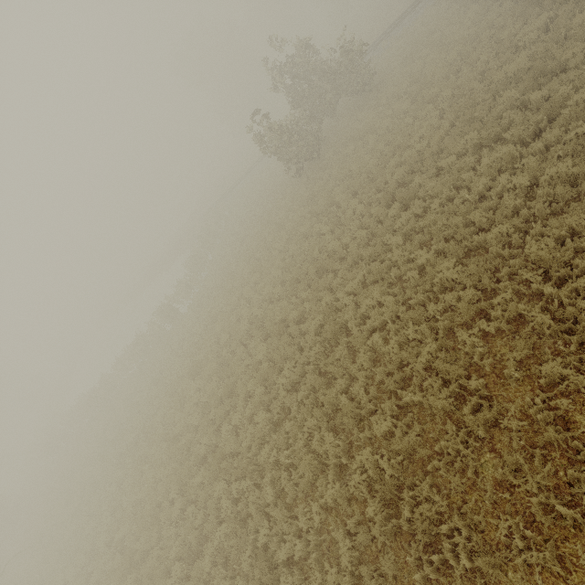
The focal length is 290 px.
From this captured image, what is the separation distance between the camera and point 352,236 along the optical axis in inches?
519

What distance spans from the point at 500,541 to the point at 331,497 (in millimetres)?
3330

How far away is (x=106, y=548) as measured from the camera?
12.6m

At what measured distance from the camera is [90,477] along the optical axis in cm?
1945

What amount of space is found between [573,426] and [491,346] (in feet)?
6.53

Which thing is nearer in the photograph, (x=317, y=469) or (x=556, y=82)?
(x=317, y=469)

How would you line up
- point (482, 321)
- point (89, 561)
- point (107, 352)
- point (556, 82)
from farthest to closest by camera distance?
point (107, 352)
point (89, 561)
point (556, 82)
point (482, 321)

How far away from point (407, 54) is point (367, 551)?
2717cm

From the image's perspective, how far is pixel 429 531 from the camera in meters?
5.52

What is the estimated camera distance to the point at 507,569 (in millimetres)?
4734

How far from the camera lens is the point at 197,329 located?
1939 centimetres

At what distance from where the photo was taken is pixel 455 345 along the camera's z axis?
7352 mm

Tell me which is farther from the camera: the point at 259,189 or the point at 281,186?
the point at 259,189

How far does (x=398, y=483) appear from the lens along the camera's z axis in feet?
20.7

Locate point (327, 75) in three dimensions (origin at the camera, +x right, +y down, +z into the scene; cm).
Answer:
(252, -1553, 2092)

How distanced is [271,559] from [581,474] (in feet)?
22.6

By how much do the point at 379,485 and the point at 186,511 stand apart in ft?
28.7

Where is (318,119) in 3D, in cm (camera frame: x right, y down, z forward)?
(201, -1333, 2252)

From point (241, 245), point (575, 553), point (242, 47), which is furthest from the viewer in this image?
point (242, 47)

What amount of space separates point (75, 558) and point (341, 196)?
22229 millimetres

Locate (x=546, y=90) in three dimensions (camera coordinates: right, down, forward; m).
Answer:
(8.18, -6.50, 9.44)

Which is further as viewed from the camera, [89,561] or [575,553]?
[89,561]
